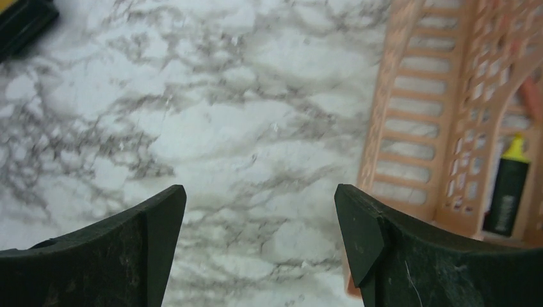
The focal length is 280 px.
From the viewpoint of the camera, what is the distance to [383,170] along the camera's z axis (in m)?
0.300

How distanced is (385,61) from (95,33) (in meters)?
0.395

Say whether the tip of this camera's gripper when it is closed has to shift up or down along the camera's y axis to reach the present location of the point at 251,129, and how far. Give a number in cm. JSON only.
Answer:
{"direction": "up", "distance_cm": 4.9}

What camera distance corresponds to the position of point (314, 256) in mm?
308

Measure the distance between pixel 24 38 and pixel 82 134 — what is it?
0.161 meters

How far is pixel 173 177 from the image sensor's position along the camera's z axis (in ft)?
1.149

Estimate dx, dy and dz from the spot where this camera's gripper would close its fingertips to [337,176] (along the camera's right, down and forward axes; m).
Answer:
(0.078, 0.005, 0.160)

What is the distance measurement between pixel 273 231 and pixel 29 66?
43.8 centimetres

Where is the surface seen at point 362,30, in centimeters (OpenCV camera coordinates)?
(10.2, -14.3, 31.5)

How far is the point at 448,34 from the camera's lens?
0.970 feet

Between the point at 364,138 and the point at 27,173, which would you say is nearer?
the point at 364,138

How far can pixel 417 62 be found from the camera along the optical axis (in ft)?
0.986

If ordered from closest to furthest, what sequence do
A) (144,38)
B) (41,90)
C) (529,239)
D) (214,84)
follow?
(529,239) → (214,84) → (144,38) → (41,90)

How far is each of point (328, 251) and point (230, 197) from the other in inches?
5.05

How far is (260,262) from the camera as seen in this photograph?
0.320 m

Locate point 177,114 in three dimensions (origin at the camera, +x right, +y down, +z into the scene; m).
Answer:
(-0.123, -0.052, 0.355)

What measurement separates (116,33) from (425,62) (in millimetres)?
400

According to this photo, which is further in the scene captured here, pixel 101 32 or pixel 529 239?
pixel 101 32

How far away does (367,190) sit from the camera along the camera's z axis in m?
0.300

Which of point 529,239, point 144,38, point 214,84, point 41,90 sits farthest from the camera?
point 41,90

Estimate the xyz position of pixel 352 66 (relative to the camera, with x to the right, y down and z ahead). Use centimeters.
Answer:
(9.0, -10.1, 31.5)

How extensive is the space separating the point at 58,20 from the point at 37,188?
24.9 cm

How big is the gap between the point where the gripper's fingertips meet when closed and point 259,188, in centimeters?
17.9

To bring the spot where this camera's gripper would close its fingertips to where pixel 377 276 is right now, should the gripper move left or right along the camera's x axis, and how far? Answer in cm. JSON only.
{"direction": "right", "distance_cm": 4.3}

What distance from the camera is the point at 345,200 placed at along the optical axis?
134 mm

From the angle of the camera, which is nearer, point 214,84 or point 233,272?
point 233,272

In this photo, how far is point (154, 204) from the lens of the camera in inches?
4.36
